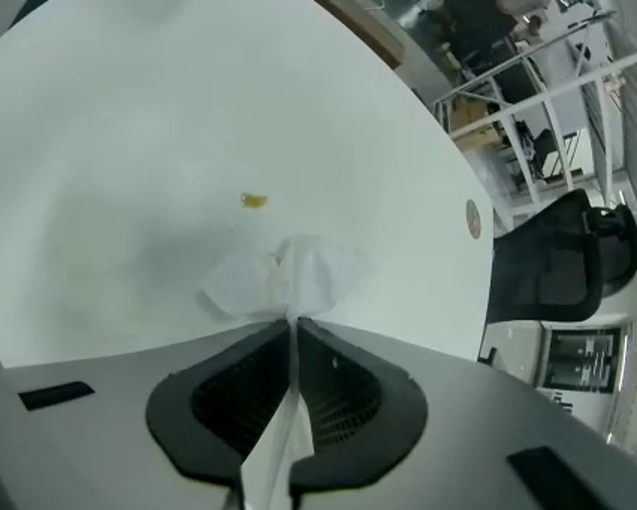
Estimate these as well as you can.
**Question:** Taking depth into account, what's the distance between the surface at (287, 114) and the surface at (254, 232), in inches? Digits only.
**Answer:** 3.5

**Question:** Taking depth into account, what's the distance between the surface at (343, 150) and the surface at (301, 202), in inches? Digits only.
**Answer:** 2.4

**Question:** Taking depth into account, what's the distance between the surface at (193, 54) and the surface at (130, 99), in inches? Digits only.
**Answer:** 2.2

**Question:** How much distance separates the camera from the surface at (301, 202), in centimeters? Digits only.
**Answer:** 14.5

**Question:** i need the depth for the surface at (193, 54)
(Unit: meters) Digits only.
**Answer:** 0.101

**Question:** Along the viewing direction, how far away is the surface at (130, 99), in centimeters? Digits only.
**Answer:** 8.3

